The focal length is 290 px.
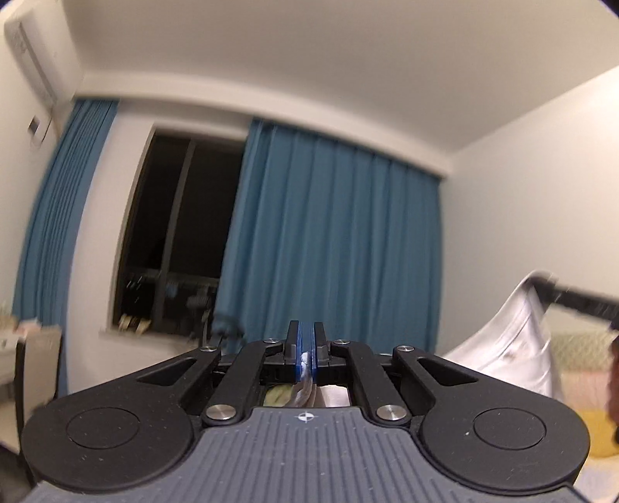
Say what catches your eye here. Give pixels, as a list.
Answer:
- chair (35, 372)
- white garment (511, 341)

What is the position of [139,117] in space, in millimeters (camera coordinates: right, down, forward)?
(-1205, -1026, 1664)

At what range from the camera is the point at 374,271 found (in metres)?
1.974

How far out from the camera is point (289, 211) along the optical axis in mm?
1845

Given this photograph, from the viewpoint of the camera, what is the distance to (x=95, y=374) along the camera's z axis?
4.478 ft

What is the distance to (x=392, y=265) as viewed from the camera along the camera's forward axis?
205.0 cm

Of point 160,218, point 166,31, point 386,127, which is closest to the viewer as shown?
point 166,31

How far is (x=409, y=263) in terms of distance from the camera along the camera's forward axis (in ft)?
6.895

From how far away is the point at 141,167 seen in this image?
1.680 meters

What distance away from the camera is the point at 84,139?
4.692 feet

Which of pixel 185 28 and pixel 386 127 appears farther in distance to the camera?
pixel 386 127

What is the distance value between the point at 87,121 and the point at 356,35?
73.12 inches

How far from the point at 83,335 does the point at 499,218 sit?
9.335ft

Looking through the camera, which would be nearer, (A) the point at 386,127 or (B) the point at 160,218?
(B) the point at 160,218

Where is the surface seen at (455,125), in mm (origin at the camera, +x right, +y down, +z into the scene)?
(1122, -1006, 1802)

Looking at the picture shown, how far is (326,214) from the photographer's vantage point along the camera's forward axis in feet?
6.365

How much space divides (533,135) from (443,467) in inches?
84.99

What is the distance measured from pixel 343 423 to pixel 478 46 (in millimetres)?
1840
